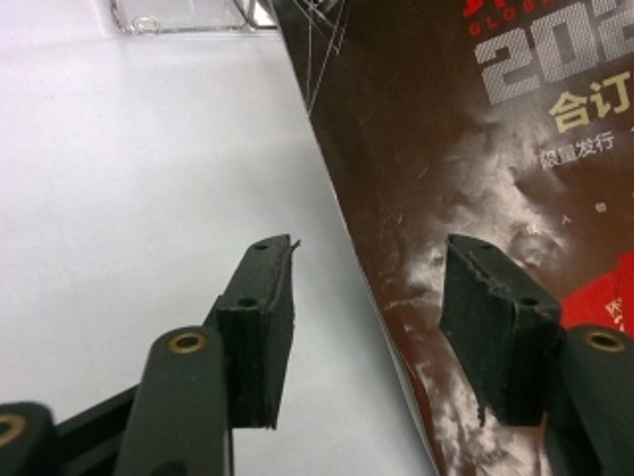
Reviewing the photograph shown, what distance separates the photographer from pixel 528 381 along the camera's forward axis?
0.07 metres

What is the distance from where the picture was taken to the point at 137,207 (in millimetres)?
192

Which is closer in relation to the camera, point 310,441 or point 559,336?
point 559,336

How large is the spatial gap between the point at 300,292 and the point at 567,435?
0.13 metres

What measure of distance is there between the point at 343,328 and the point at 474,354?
0.10 m

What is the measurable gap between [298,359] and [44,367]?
0.09 metres

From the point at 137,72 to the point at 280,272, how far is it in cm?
20.1

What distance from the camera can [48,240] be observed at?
0.17 metres

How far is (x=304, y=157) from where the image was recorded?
0.771ft

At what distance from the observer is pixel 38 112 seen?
0.21 m

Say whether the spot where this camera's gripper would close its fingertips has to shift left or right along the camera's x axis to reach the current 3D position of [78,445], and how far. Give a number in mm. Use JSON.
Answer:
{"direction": "left", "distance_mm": 48}

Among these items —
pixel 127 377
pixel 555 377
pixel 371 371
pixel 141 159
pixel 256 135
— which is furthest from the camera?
pixel 256 135

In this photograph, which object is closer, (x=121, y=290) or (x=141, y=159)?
(x=121, y=290)

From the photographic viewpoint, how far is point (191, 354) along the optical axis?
67 mm

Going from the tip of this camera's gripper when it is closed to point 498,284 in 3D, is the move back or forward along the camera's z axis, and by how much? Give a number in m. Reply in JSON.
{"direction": "back", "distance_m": 0.034}

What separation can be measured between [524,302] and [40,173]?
0.645 feet

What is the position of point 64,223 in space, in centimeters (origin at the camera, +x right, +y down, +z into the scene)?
(-10.2, -0.6, 17.8)

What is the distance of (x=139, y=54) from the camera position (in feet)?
0.82

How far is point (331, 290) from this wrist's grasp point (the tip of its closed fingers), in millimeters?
78

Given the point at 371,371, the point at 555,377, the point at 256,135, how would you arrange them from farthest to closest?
1. the point at 256,135
2. the point at 371,371
3. the point at 555,377

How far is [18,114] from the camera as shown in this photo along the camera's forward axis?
20.4cm

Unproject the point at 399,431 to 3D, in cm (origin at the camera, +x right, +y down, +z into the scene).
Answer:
(3.1, 7.4, 16.2)

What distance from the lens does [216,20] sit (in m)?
0.28

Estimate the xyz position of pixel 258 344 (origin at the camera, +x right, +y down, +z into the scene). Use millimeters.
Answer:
(-10, 18, 74)

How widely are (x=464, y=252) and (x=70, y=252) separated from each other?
0.15 meters

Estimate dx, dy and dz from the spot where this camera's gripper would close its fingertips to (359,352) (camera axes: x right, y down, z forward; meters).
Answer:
(0.003, 0.039, 0.063)

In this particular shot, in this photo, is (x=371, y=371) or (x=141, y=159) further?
(x=141, y=159)
